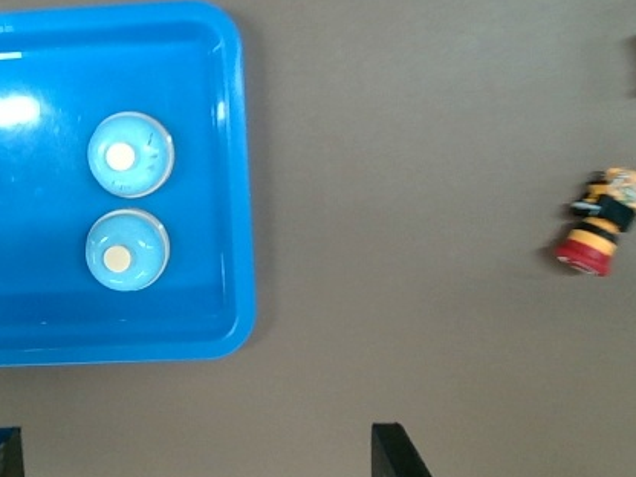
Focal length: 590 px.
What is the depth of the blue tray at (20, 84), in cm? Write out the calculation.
Physical size ≈ 26.0 cm
Edges: (16, 14), (36, 362)
Size in pixels = sqrt((36 - 16)^2 + (362 - 14)^2) = 349 px
Distance = focal length * physical size / size in pixels = 590 * 26.0 / 349 = 44.0 cm
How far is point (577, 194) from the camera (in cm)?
45.1
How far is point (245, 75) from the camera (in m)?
0.450
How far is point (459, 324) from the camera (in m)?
0.468
